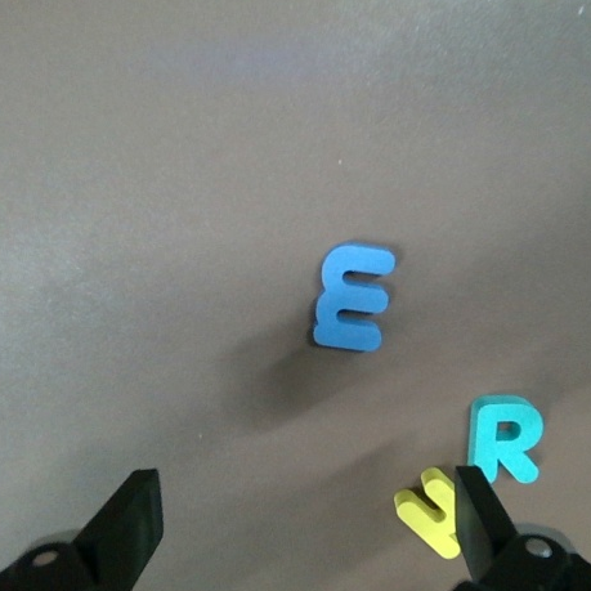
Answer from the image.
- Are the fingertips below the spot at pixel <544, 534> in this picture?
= no
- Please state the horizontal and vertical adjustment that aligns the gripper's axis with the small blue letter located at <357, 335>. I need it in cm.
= 1.7 to the right and 4.3 up
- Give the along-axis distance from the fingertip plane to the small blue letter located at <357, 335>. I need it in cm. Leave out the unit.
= 1.7
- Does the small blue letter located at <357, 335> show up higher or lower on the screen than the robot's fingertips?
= higher
